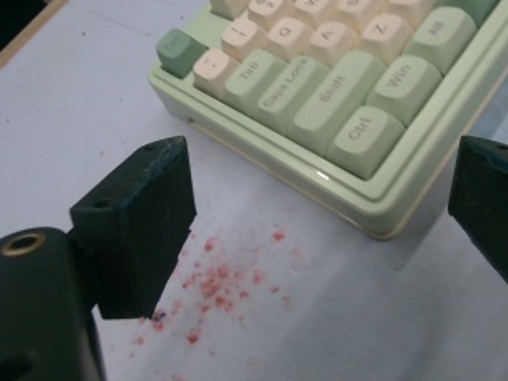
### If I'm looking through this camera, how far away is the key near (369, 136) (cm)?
About 12 cm.

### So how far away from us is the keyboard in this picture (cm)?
About 13 cm.

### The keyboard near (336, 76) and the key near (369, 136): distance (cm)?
About 3 cm.

